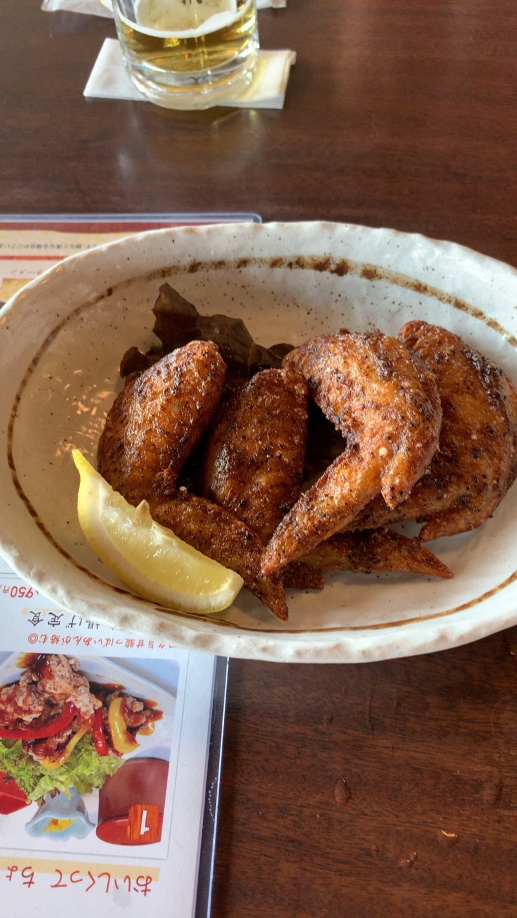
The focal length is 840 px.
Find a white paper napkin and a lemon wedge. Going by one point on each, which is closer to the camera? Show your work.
White paper napkin: pixel (251, 97), depth ~ 48.5 cm
Lemon wedge: pixel (148, 549), depth ~ 27.0 cm
Depths: 27.0 < 48.5
Answer: lemon wedge
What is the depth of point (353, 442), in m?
0.286
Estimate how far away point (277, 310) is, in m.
0.356
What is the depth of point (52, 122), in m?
0.489
